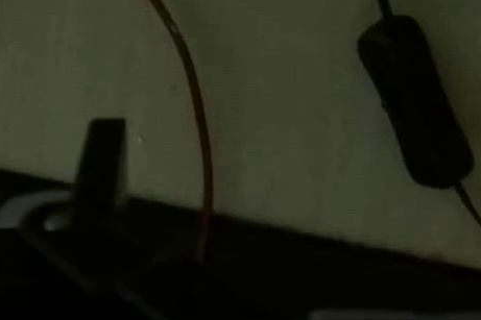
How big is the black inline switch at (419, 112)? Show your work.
Actual size ≈ 6.0 cm
Edge pixels: (381, 21), (451, 186)
Size in the image = √((451 - 381)² + (186 - 21)²) = 179 px
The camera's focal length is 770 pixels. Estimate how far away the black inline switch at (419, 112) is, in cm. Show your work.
Depth = focal length · actual size / size in the image = 770 · 6.0 / 179 = 25.8 cm
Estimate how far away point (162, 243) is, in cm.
27.1
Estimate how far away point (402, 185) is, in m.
0.271
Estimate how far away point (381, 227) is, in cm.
27.3
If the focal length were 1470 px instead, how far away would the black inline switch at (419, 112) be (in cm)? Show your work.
Depth = focal length · actual size / size in the image = 1470 · 6.0 / 179 = 49.3 cm
